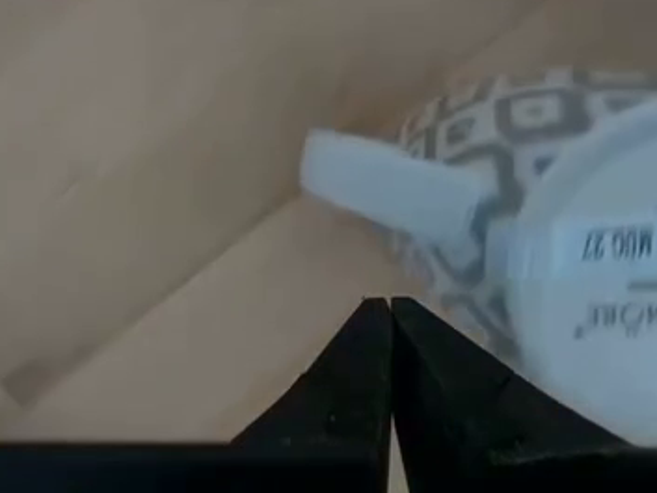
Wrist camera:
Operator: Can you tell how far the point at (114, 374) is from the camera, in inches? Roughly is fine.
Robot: 9
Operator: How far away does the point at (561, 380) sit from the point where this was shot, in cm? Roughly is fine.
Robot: 11
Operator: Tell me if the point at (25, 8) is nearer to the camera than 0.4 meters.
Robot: Yes
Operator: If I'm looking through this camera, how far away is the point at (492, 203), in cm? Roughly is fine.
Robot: 11
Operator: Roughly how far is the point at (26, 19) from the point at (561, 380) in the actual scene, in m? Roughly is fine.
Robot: 0.19
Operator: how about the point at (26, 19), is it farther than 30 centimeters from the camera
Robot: No
